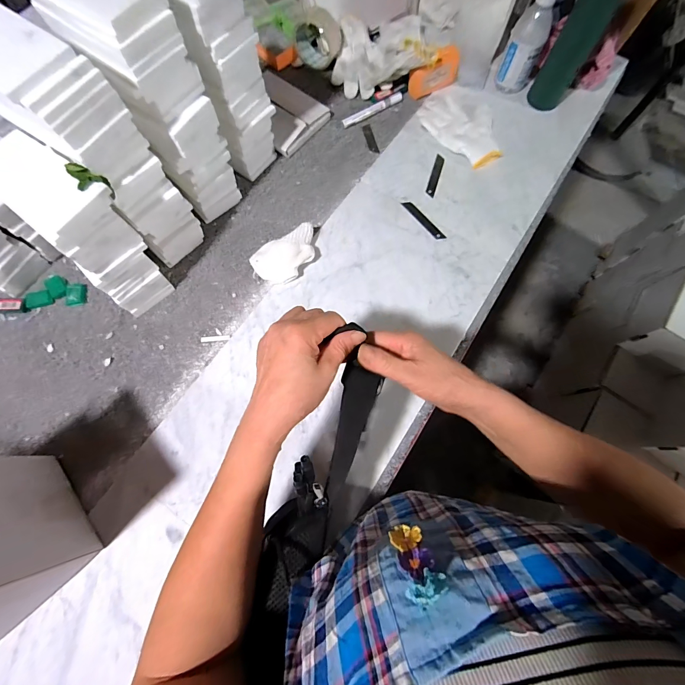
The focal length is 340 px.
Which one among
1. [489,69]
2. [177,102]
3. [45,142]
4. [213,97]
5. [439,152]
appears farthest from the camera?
[489,69]

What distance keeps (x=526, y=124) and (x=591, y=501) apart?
0.713 meters

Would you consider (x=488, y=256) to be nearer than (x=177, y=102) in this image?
No

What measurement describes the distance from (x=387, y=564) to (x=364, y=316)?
1.195 ft

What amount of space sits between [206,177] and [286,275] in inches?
7.72

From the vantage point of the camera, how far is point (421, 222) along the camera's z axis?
60.8cm

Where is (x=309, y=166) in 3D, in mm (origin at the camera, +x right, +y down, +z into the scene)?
(-65, -340, 651)

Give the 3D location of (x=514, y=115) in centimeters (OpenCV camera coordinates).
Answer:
(35.2, -46.6, 69.0)

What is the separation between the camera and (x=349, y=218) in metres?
0.605

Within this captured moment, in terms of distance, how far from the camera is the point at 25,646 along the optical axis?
1.358 feet

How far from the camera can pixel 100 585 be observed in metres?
0.432

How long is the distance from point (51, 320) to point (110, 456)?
261 mm

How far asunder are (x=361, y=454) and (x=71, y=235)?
449mm

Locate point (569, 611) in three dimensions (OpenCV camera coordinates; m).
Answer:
(0.118, 0.141, 0.176)

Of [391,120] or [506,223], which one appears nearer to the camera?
[506,223]

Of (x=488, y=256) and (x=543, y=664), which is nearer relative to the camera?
(x=543, y=664)

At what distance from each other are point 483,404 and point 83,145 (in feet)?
1.601

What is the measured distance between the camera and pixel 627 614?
0.171 m

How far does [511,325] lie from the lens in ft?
5.040

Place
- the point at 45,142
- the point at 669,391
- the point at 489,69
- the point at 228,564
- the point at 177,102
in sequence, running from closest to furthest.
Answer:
1. the point at 228,564
2. the point at 45,142
3. the point at 177,102
4. the point at 489,69
5. the point at 669,391

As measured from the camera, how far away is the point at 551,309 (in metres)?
1.482

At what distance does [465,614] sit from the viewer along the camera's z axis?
7.27 inches

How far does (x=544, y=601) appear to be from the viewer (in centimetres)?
18.4
